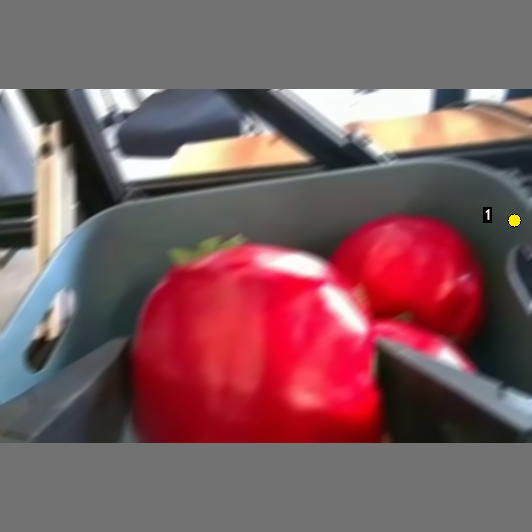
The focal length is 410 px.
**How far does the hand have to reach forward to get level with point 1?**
Along the gripper's pointing direction, point 1 lies ahead of the fingertips by 50 mm.

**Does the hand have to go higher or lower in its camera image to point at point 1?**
In the wrist camera frame, the gripper points at point 1 by going up.

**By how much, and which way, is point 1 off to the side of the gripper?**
With respect to the gripper tips, the lateral displacement of point 1 is 97 mm right.

